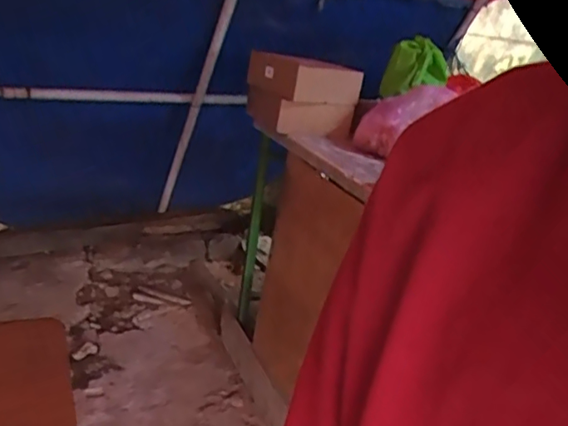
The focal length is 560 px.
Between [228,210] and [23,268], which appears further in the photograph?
[228,210]

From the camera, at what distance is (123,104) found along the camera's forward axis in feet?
6.811

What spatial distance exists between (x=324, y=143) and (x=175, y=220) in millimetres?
1243

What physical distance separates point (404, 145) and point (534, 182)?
5.7cm

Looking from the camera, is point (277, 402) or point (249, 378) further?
point (249, 378)

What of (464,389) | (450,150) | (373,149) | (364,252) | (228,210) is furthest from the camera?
(228,210)

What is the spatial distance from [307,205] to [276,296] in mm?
335

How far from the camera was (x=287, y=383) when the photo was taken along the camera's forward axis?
1.759m

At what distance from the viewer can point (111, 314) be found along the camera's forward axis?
2381 mm

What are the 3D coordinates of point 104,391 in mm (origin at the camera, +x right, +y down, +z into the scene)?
(-626, 621, 1956)

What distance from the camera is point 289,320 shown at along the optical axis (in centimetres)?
179.7

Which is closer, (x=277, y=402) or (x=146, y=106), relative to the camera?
(x=277, y=402)

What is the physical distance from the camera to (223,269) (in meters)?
2.809

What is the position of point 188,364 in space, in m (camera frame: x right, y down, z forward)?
(-0.350, 0.555, 2.056)

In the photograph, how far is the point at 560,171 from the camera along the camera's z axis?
0.192 meters

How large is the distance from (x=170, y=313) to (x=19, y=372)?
1598 mm

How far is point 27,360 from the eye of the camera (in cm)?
91.0

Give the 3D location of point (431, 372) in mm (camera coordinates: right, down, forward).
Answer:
(54, 58, 205)

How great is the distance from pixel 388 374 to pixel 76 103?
79.94 inches

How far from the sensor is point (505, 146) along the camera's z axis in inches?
8.14

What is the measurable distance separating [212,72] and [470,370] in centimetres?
225.8

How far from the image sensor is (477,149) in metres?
0.212

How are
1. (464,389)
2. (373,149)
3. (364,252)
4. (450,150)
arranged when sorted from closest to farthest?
(464,389)
(450,150)
(364,252)
(373,149)
